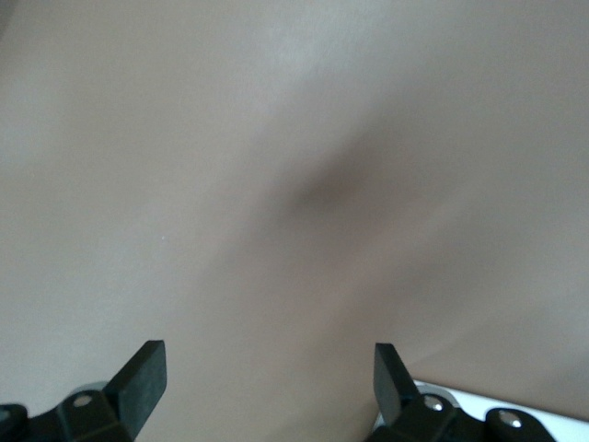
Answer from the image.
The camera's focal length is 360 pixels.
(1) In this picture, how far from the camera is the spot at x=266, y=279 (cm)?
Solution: 41
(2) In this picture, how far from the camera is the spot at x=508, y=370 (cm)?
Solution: 43
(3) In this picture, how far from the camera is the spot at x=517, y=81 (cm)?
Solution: 31
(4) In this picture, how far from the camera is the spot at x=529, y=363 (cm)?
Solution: 43
